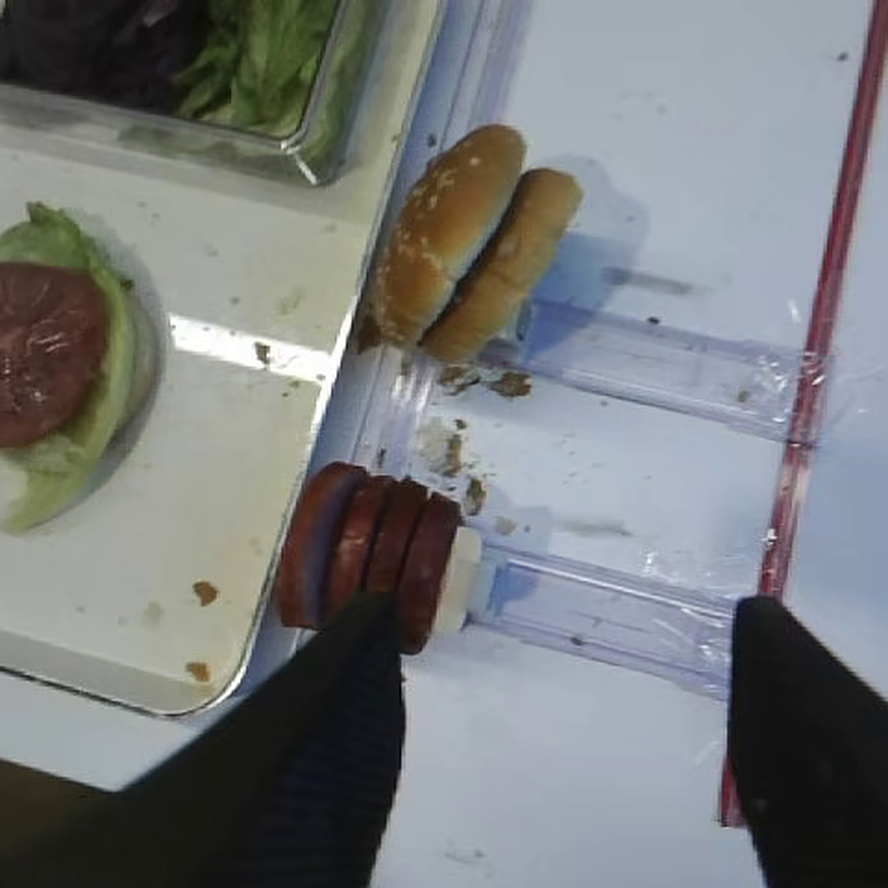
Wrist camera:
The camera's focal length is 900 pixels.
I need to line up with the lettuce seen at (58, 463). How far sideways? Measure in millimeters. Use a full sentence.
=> The left-right offset of the lettuce seen at (58, 463) with respect to the end effector is 203 mm to the left.
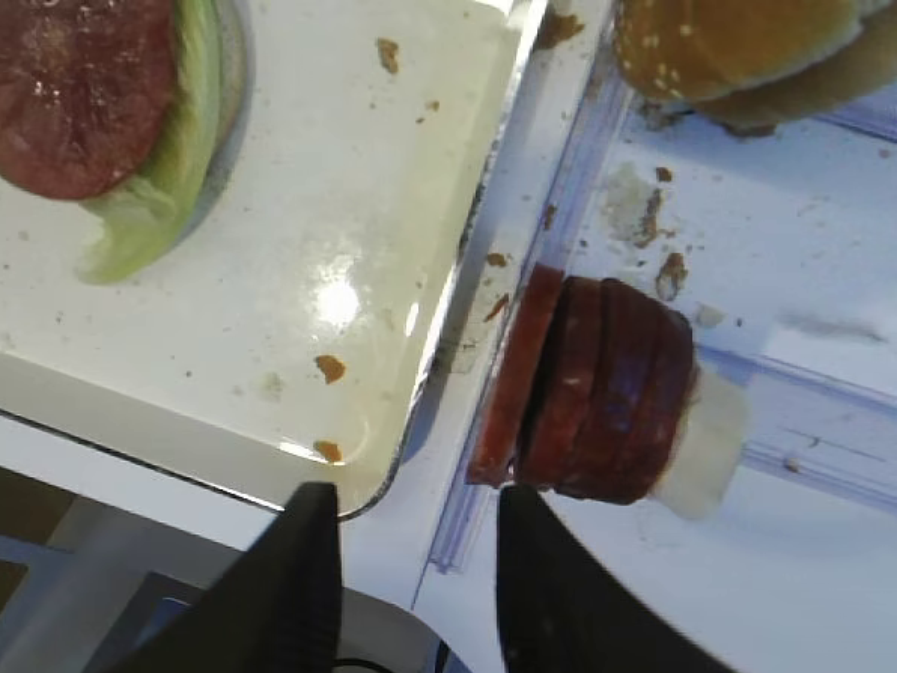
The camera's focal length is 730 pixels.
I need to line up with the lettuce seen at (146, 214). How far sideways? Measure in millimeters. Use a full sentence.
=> The left-right offset of the lettuce seen at (146, 214) with respect to the end effector is 83 mm to the left.
